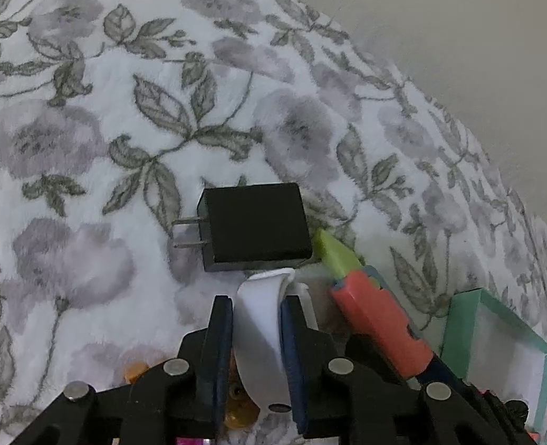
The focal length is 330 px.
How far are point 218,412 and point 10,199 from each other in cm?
15.3

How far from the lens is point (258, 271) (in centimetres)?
17.6

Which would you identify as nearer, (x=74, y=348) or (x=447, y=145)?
(x=74, y=348)

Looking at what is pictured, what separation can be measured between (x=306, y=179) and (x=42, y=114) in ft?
0.573

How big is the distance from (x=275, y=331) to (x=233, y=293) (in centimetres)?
6.4

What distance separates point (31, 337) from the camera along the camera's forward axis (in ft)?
0.381

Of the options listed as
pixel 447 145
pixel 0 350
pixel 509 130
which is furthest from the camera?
pixel 509 130

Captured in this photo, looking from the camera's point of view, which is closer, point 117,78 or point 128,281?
point 128,281

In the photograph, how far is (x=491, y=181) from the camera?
0.344 meters

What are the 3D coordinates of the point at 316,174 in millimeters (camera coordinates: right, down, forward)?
(29, -32, 218)

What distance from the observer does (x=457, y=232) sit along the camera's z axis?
0.896 ft

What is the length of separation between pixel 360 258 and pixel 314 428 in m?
0.157

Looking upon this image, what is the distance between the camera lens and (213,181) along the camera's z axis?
0.607 ft

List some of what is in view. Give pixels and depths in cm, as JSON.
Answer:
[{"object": "floral blanket", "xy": [44, 124], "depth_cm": 15.0}, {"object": "black plug charger", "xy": [255, 225], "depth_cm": 15.7}, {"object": "white wristband", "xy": [260, 335], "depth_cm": 10.9}]

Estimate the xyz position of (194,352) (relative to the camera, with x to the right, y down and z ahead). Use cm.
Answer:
(-2.2, 3.6, 8.3)

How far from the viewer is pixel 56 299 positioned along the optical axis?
128 mm

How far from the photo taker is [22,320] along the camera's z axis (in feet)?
0.383

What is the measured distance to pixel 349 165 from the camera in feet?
0.770
